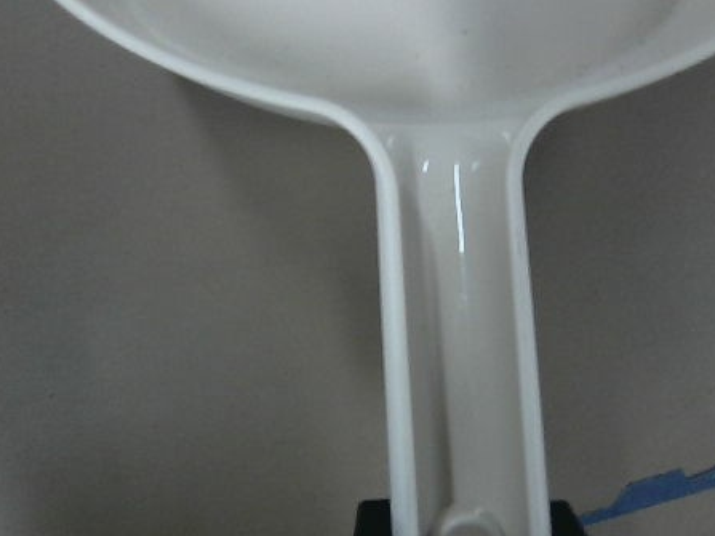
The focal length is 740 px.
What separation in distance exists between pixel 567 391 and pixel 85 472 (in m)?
0.16

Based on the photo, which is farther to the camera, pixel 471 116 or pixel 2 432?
pixel 2 432

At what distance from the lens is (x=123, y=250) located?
0.24 m

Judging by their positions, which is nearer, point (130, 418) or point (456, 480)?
point (456, 480)

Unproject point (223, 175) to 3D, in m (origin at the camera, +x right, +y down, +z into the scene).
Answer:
(-0.043, -0.030, 0.244)

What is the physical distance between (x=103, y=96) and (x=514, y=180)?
0.15 meters

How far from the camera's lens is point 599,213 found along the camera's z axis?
252 mm

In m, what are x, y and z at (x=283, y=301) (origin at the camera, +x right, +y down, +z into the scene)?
(-0.024, 0.011, 0.245)

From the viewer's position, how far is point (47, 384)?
24.0 cm

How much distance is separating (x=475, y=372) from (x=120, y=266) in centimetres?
13.6

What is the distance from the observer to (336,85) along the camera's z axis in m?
0.21

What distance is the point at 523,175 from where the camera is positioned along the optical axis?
25.1 centimetres

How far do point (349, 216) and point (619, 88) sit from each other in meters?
0.11

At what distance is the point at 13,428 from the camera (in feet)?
0.78

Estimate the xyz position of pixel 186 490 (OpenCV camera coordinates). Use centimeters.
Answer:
(-5.5, 7.2, 24.2)

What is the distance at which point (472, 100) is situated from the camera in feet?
0.71

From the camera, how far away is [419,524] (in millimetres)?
147

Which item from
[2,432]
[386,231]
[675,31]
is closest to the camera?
[386,231]

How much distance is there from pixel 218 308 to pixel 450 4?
0.387 feet

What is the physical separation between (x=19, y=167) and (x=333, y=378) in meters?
0.12

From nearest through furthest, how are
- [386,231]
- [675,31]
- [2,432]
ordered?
[386,231]
[675,31]
[2,432]

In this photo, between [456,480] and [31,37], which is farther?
[31,37]

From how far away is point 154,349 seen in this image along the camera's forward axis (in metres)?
0.24
